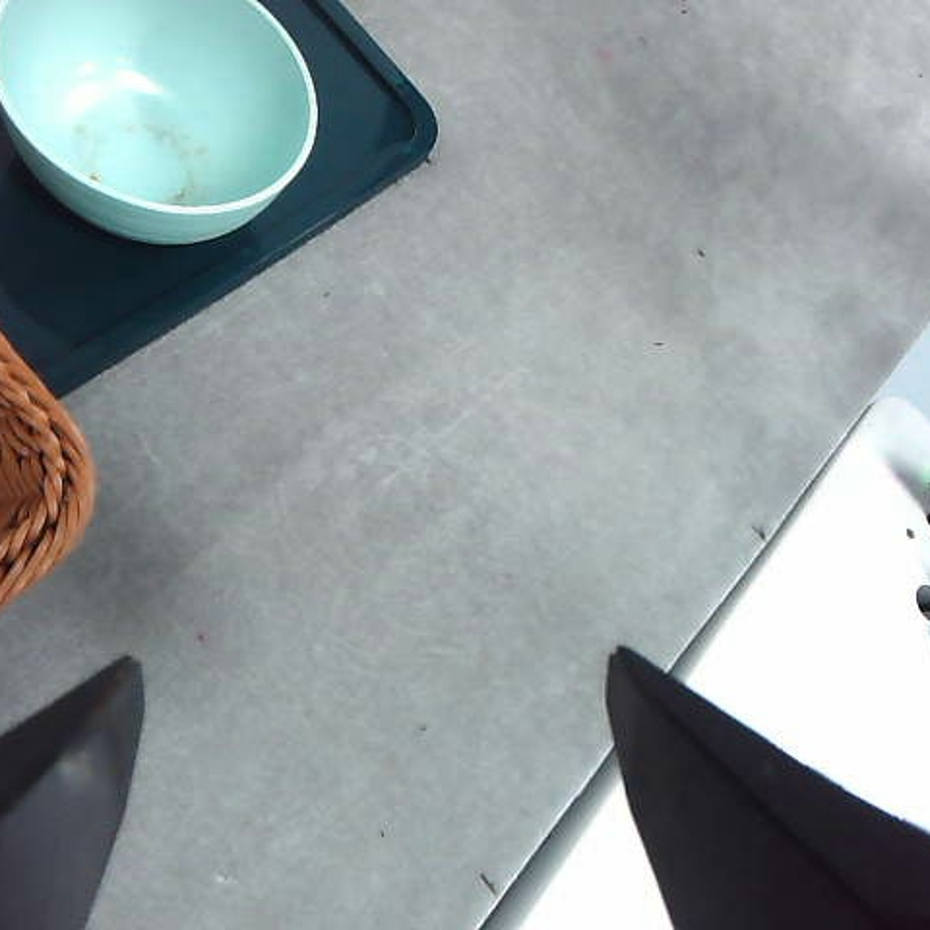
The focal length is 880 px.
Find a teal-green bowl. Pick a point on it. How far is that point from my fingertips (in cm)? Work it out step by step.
Where the fingertips would meet: pixel (386, 677), depth ~ 12.3 cm
Teal-green bowl: pixel (163, 115), depth ~ 38.6 cm
Ahead = object depth - fingertip depth = 38.6 - 12.3 = 26.3 cm
Right of the fingertips ~ -9.5 cm
Down from the fingertips ~ -18.3 cm
Distance = sqrt(ahead**2 + right**2 + down**2) = sqrt(26.3**2 + (-9.5)**2 + (-18.3)**2) = 33.4 cm
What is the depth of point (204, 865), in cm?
29.8
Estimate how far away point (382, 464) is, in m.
0.37
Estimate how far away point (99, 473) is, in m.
0.33
